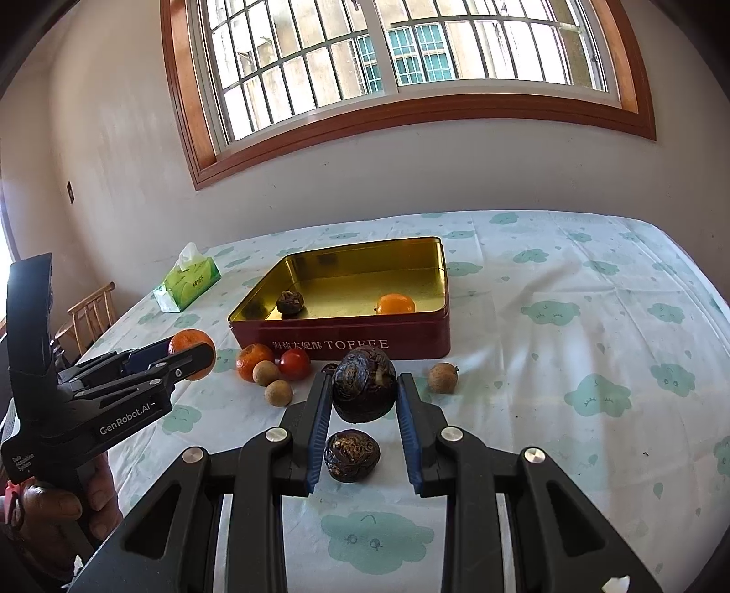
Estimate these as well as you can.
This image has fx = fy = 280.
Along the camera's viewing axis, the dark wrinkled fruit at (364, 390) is 0.11 metres out.
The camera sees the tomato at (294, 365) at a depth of 0.26 metres.
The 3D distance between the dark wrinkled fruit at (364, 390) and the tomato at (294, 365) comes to 0.16 metres.
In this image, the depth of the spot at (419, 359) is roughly 0.26 metres.
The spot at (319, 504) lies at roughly 0.16 metres from the camera.
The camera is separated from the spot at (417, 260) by 0.39 metres.
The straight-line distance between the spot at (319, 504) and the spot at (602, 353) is 0.28 metres.
